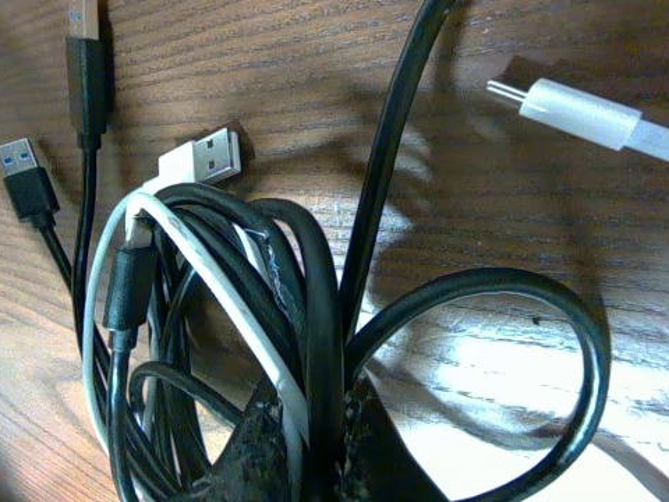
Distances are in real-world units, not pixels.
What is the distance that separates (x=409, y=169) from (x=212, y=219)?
44 mm

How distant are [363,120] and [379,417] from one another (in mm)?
62

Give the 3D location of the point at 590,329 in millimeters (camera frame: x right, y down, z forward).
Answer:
(49, 15, 89)

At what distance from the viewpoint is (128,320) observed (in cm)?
11.9

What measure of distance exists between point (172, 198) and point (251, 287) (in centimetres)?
3.1

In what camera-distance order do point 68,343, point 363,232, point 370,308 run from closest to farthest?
point 363,232 → point 370,308 → point 68,343

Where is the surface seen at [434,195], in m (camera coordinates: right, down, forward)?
(0.021, -0.012, 0.099)

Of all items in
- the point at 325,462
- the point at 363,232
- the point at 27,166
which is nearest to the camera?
the point at 325,462

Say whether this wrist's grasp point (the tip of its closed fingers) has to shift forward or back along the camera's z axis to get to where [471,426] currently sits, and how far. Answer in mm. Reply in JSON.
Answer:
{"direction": "forward", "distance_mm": 18}

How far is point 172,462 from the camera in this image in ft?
0.454

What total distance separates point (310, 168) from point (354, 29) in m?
0.032

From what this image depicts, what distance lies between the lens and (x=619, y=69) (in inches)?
3.05

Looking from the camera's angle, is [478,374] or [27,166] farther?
[27,166]

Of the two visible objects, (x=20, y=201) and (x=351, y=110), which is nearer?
(x=351, y=110)

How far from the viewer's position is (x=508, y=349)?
0.336ft

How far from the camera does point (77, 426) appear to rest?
23.1cm

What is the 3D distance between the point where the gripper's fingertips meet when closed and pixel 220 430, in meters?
0.083

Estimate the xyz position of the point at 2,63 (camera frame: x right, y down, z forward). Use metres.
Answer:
(-0.126, -0.071, 0.161)

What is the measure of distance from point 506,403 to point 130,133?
131 millimetres

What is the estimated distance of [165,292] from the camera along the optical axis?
0.132 m

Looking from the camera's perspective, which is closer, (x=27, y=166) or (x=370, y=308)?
(x=370, y=308)

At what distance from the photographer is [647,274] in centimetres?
8.5

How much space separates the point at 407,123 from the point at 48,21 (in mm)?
128

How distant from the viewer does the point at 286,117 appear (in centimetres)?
11.0

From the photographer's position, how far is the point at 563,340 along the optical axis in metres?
0.096

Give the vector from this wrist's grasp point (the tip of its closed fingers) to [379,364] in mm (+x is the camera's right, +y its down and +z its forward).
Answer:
(19, -4, 26)

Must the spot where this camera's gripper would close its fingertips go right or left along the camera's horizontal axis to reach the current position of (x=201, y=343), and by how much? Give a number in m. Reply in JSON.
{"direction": "left", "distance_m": 0.039}
